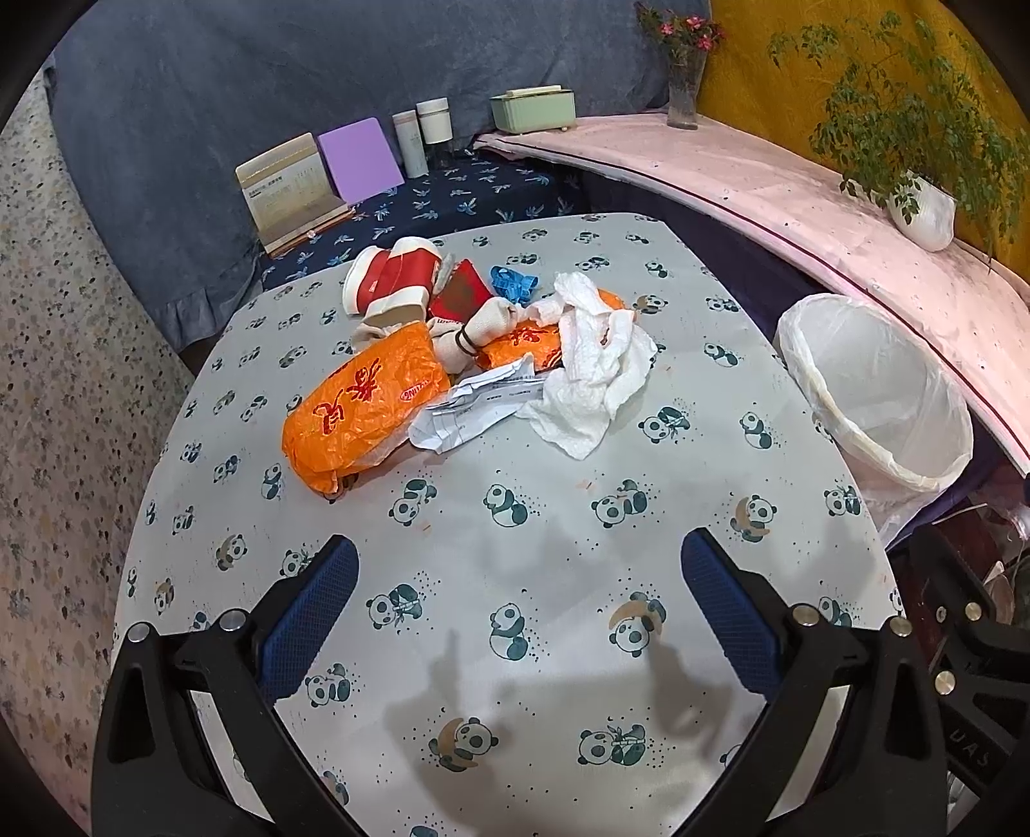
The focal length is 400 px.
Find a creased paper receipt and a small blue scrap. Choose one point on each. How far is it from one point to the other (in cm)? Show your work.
Creased paper receipt: at (473, 405), depth ≈ 27.4 cm
Small blue scrap: at (511, 283), depth ≈ 37.3 cm
Offset in the image plane ≈ 12.5 cm
Depth offset = 37.3 − 27.4 = 9.9 cm
Distance = √(offset in the image plane² + depth offset²) = √(12.5² + 9.9²) = 15.9 cm
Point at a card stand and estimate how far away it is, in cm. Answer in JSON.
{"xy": [290, 190], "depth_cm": 71.8}
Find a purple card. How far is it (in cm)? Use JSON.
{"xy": [361, 158], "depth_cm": 77.6}
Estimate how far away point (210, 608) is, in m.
0.212
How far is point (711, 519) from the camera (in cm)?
22.2
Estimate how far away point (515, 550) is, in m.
0.229
